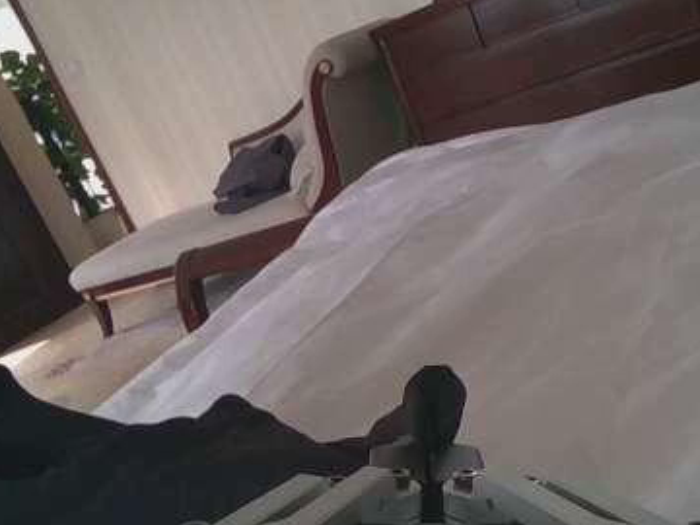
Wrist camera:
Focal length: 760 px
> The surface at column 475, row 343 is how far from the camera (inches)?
22.9
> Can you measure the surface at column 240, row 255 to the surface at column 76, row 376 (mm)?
2110
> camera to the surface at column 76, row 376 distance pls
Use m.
3.469
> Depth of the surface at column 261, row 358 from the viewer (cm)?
72.5
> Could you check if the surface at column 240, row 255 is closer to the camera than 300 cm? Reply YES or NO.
YES
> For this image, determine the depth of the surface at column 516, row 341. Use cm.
55.7
